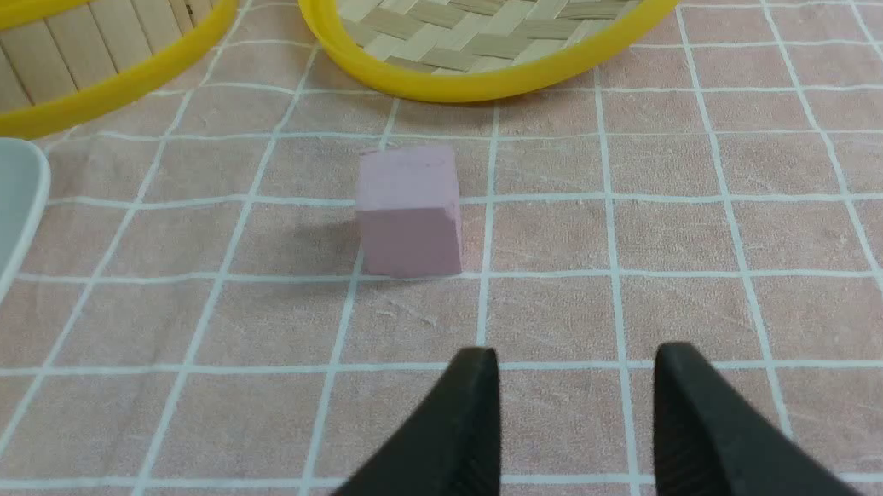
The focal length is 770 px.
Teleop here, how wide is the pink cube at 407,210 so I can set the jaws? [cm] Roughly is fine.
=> 4
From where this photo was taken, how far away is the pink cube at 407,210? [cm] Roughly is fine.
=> 26
